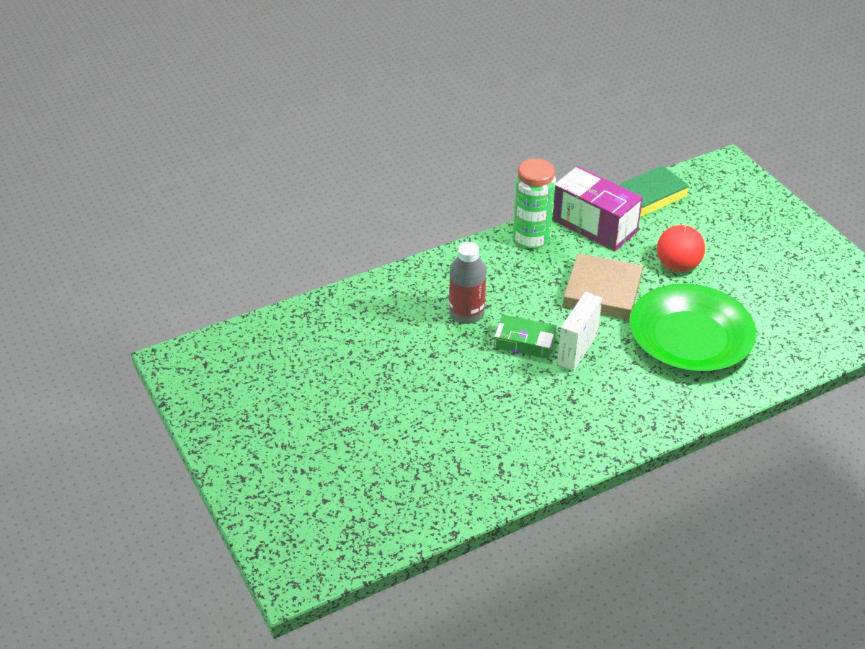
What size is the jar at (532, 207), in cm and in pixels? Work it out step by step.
Real size ≈ 14.8 cm
Edges: (529, 248), (537, 158)
Size in pixels = √((537 − 529)² + (248 − 158)²) = 90 px
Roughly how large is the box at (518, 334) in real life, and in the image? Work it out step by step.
Real size ≈ 8.5 cm
Edges: (496, 330), (553, 342)
Size in pixels = √((553 − 496)² + (342 − 330)²) = 58 px
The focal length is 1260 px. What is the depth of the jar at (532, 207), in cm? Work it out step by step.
Depth = focal length × real size ÷ size in pixels = 1260 × 14.8 ÷ 90 = 207.2 cm
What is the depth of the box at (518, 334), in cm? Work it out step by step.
Depth = focal length × real size ÷ size in pixels = 1260 × 8.5 ÷ 58 = 184.7 cm
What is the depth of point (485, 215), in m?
3.291
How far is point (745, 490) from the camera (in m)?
2.636
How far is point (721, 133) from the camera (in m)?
3.560
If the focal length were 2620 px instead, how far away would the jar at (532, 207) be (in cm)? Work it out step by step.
Depth = focal length × real size ÷ size in pixels = 2620 × 14.8 ÷ 90 = 430.8 cm
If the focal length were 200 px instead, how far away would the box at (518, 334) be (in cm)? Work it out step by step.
Depth = focal length × real size ÷ size in pixels = 200 × 8.5 ÷ 58 = 29.3 cm
